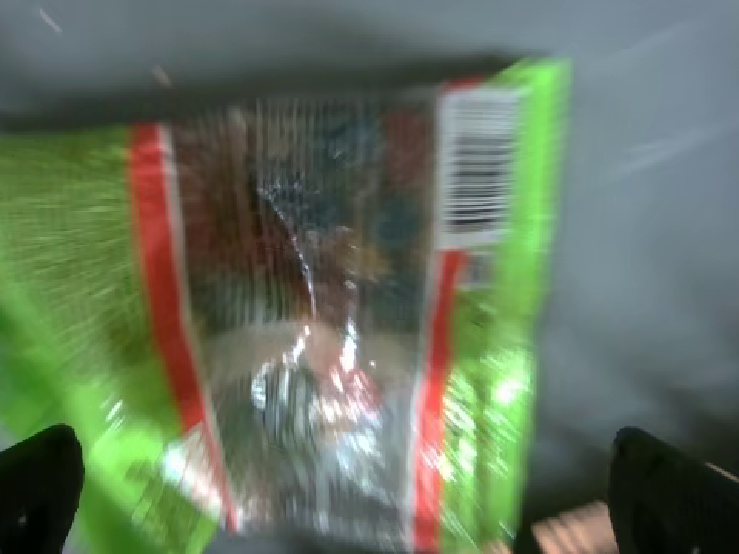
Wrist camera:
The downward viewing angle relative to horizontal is 69 deg.
